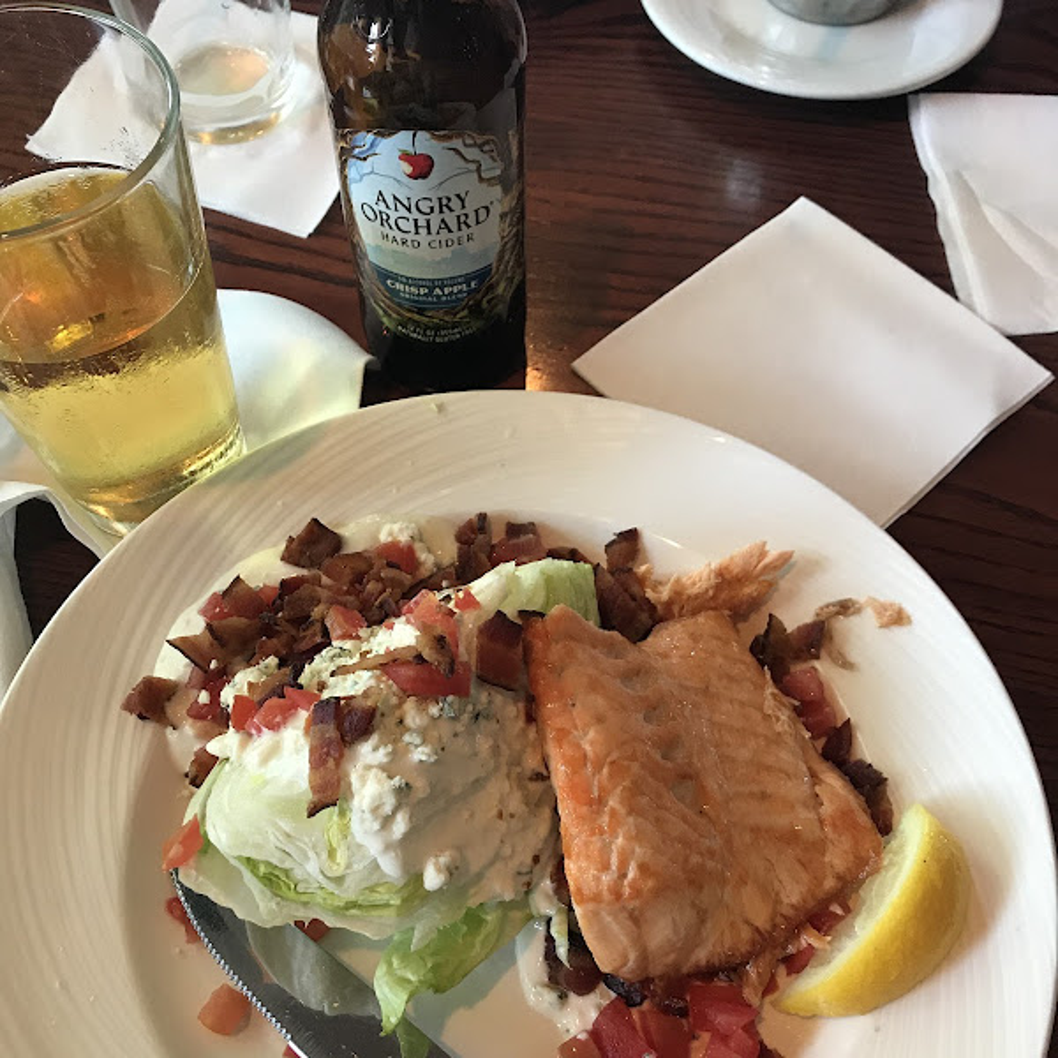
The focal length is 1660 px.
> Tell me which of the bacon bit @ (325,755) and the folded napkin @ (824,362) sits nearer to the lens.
bacon bit
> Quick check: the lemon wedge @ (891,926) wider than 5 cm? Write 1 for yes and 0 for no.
0
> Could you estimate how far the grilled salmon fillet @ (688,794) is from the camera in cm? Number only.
44.4
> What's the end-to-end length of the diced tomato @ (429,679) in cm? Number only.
2.2
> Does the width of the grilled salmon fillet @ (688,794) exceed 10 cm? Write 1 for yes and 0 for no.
0
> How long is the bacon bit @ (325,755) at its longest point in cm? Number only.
2.8
